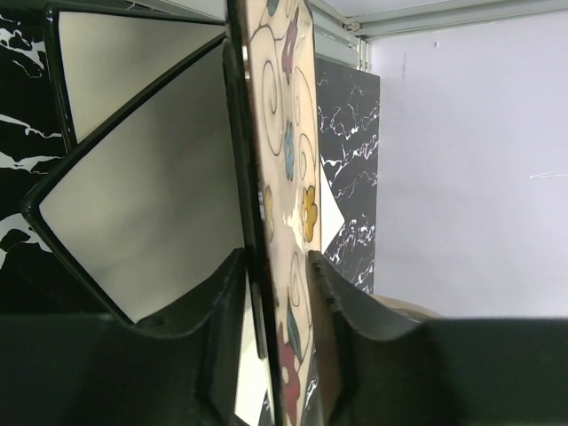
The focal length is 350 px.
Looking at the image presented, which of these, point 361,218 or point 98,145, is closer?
point 98,145

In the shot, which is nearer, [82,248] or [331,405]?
[331,405]

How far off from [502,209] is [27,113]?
61.3cm

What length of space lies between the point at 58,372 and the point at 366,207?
58.8 cm

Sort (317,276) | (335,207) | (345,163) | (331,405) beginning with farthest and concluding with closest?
1. (345,163)
2. (335,207)
3. (317,276)
4. (331,405)

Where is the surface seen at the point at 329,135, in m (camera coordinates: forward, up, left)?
(0.413, 0.097, -0.053)

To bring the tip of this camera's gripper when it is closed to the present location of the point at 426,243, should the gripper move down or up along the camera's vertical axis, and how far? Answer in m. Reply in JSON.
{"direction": "down", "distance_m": 0.030}

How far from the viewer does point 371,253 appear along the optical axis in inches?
25.72

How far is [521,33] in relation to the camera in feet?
1.584

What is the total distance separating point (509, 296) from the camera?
57.9 cm

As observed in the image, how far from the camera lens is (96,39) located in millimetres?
132

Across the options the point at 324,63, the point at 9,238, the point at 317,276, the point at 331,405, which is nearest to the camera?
the point at 331,405

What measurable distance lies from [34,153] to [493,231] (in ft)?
2.027

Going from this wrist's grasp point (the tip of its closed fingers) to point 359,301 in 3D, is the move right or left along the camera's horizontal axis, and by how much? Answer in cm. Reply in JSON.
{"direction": "right", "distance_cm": 2.1}

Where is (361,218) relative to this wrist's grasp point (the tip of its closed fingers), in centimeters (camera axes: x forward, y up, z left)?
(42.4, 1.5, -12.8)

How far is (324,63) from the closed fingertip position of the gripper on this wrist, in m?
0.301

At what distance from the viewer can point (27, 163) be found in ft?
0.442

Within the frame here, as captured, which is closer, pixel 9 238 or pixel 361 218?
pixel 9 238

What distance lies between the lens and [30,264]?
0.455ft

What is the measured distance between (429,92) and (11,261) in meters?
0.589

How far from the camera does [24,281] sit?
137mm

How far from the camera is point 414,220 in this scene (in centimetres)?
62.6

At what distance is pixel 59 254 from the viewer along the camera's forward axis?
11.7 centimetres

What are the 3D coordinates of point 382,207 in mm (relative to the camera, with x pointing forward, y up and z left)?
(650, 17, -183)

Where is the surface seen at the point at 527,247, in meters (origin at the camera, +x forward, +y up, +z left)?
(0.546, -0.049, -0.387)

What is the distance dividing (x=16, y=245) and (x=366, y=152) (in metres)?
0.504
